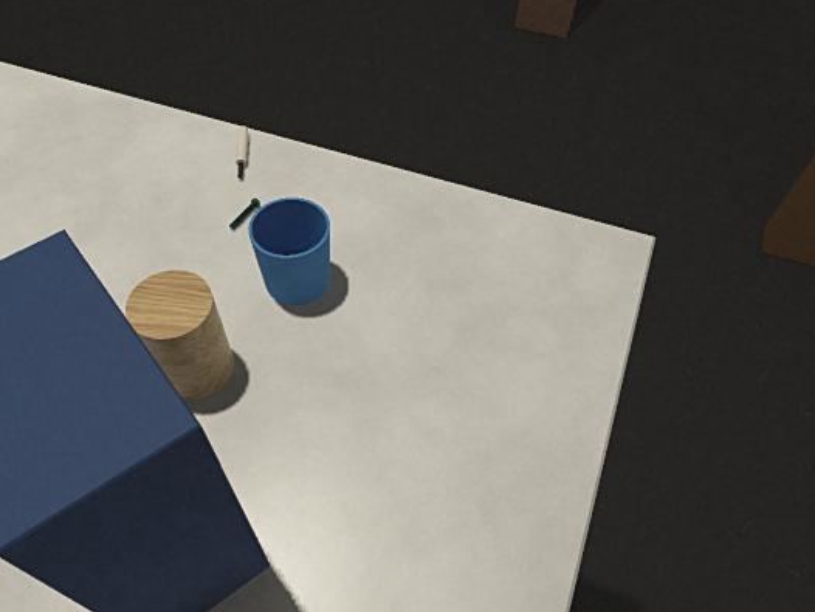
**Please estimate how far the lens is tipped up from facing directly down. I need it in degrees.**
37

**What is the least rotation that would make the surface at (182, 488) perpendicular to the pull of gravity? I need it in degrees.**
90

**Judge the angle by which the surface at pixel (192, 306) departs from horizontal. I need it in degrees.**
0

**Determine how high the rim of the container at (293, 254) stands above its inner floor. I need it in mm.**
41

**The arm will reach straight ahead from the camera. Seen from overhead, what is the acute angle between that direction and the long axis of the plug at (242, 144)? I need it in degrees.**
7

